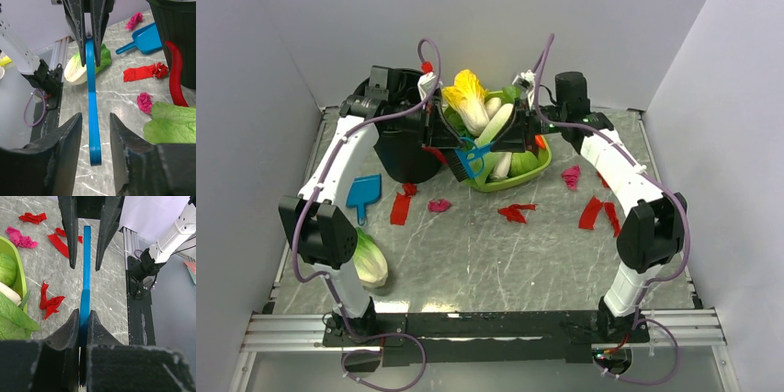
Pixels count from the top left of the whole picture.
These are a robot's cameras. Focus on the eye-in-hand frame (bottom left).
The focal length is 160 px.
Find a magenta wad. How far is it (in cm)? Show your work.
Location: (20, 237)
Edges: (5, 231), (33, 248)
Size in the image = √((33 - 5)² + (248 - 231)²) = 33 px
True size ≈ 9.7 cm
Depth = focal length · true size / size in the image = 160 · 9.7 / 33 = 47.0 cm
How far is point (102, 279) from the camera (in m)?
0.60
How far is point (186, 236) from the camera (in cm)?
45.0
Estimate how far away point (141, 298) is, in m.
0.64
